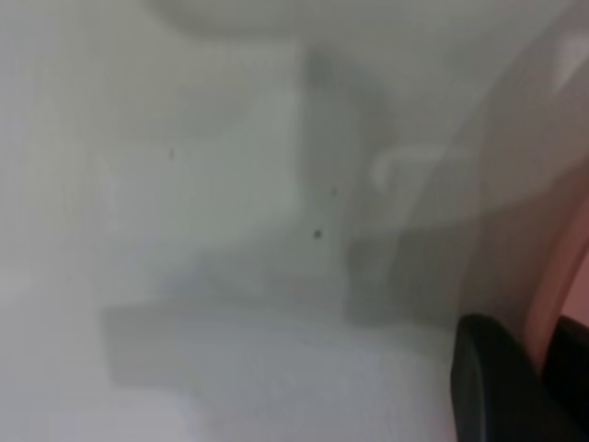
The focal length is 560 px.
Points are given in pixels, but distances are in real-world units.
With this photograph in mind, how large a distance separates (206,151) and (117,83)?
0.068ft

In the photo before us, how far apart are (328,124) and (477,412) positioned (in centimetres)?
5.7

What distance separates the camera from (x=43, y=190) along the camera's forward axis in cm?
11.3

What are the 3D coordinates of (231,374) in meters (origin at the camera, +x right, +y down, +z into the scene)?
(-0.016, 0.033, 0.129)

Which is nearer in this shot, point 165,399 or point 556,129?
point 556,129

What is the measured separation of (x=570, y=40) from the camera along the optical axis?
0.342 ft

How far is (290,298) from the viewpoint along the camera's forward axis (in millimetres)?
122

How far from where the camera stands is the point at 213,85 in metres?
0.11

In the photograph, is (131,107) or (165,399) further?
(165,399)

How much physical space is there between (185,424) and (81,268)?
4.4 centimetres

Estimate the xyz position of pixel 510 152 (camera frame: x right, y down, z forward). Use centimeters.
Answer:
(4.1, -1.5, 11.1)

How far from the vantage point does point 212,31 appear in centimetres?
10.4

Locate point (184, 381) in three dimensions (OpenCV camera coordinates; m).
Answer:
(-0.027, 0.036, 0.131)

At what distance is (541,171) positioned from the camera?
11.3 centimetres

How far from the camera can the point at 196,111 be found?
109 mm

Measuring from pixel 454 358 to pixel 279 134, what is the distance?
65 millimetres

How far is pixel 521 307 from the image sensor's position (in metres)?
0.12

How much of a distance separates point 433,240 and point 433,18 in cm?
4.3

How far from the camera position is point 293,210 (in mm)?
114

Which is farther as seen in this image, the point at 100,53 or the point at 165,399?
the point at 165,399

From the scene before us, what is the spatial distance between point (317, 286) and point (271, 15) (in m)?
0.06
